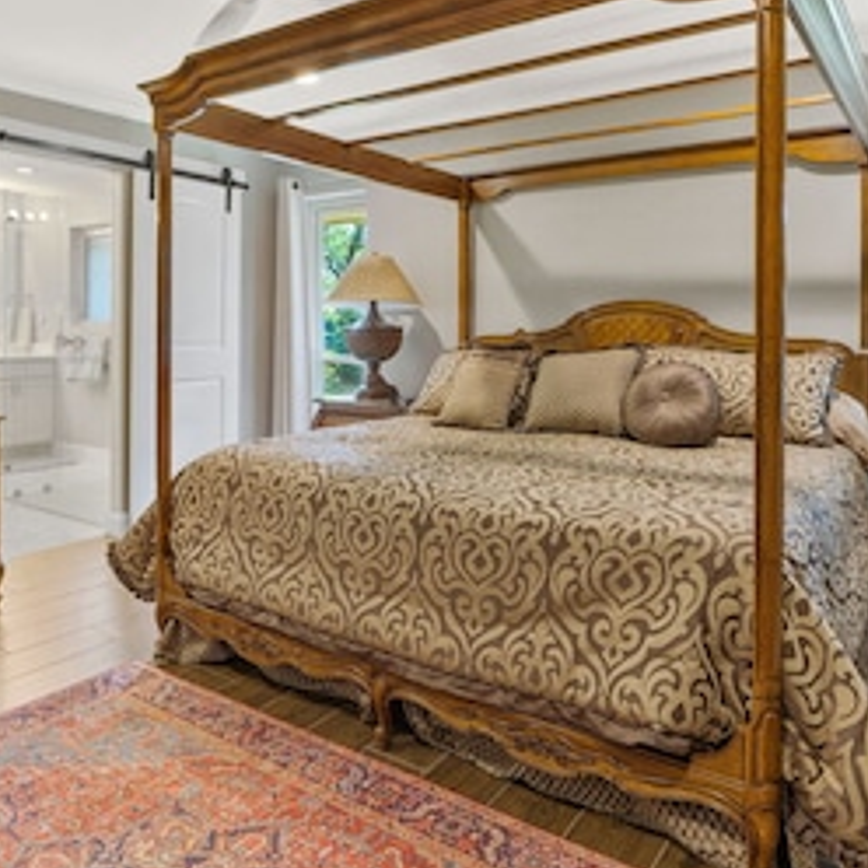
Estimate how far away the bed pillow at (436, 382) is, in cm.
410.4
